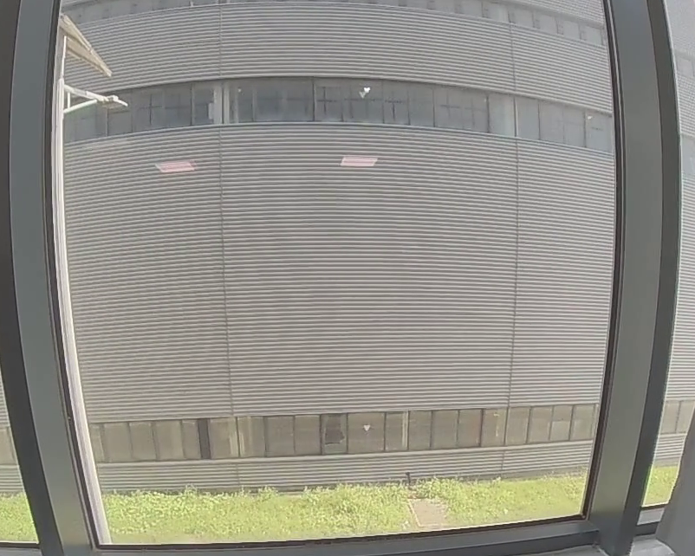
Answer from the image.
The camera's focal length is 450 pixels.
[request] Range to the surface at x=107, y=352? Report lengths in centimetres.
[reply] 97.5
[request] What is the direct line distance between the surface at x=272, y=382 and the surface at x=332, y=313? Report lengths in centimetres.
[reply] 21.2
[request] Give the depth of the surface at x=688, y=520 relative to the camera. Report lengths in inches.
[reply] 35.8
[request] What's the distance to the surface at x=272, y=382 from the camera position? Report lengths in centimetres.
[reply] 102.4
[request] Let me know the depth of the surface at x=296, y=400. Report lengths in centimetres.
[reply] 103.1
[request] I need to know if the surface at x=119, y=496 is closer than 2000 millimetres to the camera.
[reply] Yes.
